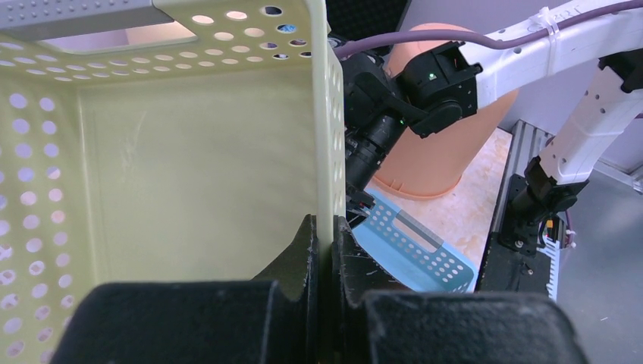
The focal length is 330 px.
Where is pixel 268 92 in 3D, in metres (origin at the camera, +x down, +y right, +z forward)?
(-0.053, -0.034, 0.193)

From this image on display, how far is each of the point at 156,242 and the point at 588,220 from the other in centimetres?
81.6

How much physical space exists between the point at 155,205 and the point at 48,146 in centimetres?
7.4

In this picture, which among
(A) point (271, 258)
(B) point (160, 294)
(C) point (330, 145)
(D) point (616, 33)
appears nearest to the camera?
(B) point (160, 294)

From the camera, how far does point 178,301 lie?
3.3cm

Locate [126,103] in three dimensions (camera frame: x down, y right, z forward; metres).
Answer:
(-0.051, -0.131, 0.211)

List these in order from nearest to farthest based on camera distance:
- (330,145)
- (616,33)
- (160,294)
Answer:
(160,294) → (330,145) → (616,33)

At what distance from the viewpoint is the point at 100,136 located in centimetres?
21.8

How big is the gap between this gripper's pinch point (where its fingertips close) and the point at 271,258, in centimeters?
6.9

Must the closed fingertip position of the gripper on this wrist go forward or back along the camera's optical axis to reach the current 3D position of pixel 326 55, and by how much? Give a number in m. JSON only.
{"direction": "back", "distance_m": 0.037}

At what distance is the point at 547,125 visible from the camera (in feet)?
2.749

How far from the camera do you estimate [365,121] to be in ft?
1.188

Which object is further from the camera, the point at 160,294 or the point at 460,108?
the point at 460,108

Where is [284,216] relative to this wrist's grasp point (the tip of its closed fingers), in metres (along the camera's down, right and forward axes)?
(0.001, -0.025, 0.049)

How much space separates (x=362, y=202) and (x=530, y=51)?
0.770ft

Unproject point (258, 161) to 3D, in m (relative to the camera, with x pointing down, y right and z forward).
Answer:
(-0.013, -0.041, 0.198)

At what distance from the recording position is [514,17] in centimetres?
72.1

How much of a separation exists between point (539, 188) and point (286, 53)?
560 millimetres

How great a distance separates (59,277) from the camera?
21.0 cm

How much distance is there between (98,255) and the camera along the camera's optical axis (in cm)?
22.6

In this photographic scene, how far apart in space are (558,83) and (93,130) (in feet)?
2.994

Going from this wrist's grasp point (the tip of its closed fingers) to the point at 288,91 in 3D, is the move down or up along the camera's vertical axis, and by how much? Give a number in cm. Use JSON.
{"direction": "up", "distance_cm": 7.2}

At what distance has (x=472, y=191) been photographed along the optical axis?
681 mm

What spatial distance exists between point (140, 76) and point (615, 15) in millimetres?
414

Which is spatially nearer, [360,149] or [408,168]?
[360,149]

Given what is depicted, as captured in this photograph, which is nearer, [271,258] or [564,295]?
[271,258]

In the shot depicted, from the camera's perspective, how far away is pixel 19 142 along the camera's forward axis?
7.49 inches
